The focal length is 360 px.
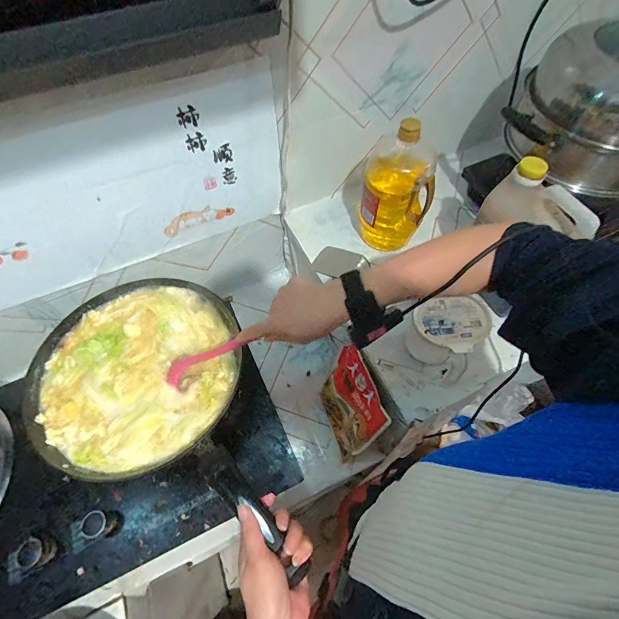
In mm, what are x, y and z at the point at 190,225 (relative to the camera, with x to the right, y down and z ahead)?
(-223, -158, 667)

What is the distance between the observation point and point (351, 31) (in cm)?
51.0

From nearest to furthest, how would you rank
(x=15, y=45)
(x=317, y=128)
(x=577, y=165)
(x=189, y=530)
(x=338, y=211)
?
(x=15, y=45) < (x=577, y=165) < (x=189, y=530) < (x=317, y=128) < (x=338, y=211)

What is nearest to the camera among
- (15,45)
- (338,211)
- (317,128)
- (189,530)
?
(15,45)

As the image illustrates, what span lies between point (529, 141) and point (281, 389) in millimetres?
603

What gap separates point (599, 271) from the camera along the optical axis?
0.304 m

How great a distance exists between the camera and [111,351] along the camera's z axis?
21.65 inches

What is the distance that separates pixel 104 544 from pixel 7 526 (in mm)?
142

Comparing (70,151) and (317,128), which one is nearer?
(70,151)

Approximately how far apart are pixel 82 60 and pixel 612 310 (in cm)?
63.8

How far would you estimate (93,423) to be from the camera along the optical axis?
498 mm

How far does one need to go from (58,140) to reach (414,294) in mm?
518

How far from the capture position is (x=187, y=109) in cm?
50.2

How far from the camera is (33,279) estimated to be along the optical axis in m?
0.610

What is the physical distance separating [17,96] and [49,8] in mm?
114

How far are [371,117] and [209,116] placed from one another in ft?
0.942

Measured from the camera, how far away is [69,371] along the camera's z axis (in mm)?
532

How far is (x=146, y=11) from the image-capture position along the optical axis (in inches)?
15.82

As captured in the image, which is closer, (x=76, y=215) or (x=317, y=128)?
(x=76, y=215)

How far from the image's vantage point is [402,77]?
22.77 inches

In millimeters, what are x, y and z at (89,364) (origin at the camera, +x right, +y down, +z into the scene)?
(-333, 83, 538)

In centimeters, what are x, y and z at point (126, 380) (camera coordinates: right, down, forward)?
(-27.1, 10.6, 52.5)

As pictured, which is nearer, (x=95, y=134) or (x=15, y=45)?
(x=15, y=45)
